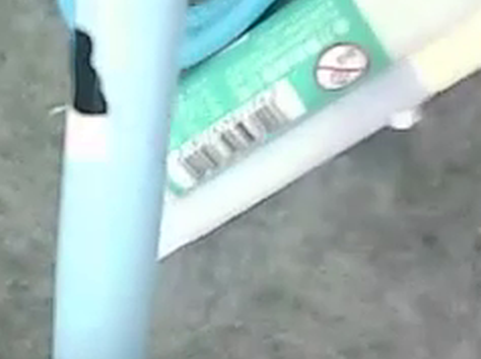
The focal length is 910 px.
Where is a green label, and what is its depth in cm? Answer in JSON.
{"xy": [293, 65], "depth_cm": 16.5}
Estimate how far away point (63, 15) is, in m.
0.174
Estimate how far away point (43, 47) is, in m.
0.184
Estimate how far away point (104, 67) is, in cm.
10.1
